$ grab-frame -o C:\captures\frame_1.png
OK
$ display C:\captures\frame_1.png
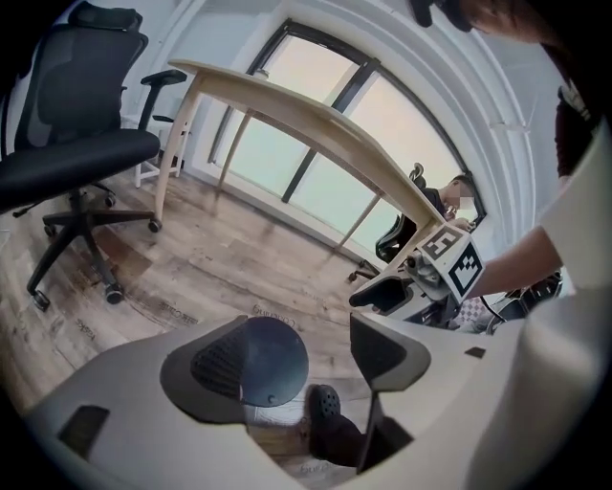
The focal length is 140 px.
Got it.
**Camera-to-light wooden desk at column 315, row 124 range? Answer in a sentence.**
The depth is 14.3 inches.

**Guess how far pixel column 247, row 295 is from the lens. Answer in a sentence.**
Its depth is about 24.1 inches.

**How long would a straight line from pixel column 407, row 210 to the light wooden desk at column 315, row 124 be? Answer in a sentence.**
The distance is about 19.3 inches.

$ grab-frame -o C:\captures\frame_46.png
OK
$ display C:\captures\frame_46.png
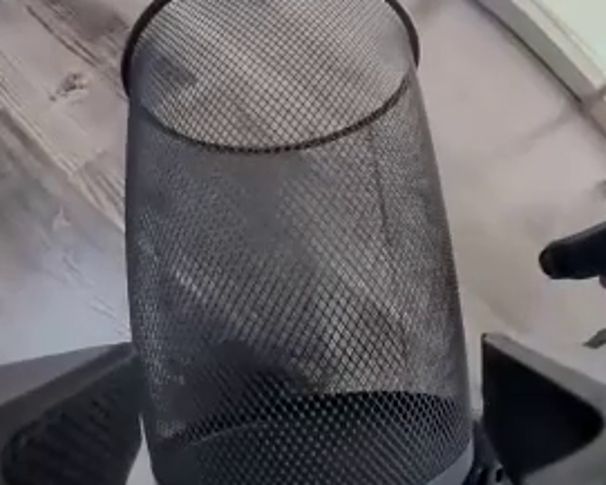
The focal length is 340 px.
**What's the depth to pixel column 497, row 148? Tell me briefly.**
Close to 22.2 inches.

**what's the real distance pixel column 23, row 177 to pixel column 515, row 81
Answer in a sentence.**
My estimate is 40.0 inches.

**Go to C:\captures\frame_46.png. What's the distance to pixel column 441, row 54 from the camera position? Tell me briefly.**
Looks like 24.0 inches.

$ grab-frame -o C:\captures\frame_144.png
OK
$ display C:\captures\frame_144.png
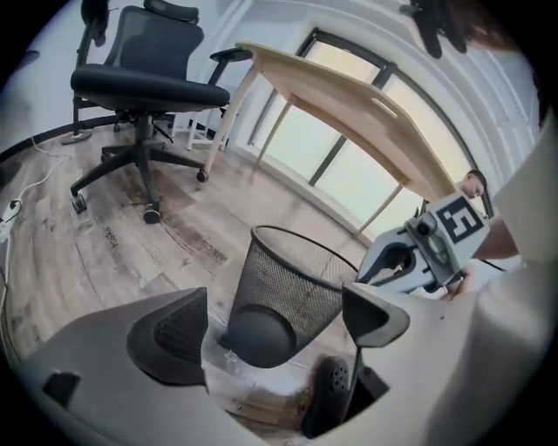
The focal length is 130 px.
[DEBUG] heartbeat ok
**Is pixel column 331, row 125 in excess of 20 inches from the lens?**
yep

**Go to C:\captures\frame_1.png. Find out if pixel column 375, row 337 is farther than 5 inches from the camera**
nope

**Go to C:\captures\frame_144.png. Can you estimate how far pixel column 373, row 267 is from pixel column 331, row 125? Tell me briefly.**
Somewhere around 44.1 inches.

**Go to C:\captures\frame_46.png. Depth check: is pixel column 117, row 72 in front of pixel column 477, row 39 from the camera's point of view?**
yep

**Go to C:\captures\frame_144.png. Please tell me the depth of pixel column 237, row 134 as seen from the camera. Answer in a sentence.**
I'd say 50.0 inches.

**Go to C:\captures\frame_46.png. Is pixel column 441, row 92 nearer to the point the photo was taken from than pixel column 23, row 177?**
nope

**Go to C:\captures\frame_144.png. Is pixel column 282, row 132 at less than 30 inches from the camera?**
nope

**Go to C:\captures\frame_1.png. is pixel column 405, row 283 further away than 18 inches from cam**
nope

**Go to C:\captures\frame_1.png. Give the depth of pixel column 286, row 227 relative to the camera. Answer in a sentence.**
Pixel column 286, row 227 sits about 50.0 inches away.

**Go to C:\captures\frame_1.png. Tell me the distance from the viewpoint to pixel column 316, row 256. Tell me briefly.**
46.5 inches.

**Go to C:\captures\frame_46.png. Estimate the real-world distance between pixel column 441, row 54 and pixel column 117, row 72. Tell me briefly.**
About 24.5 inches apart.

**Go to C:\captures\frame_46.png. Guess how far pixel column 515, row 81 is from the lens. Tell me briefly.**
Approximately 28.6 inches.

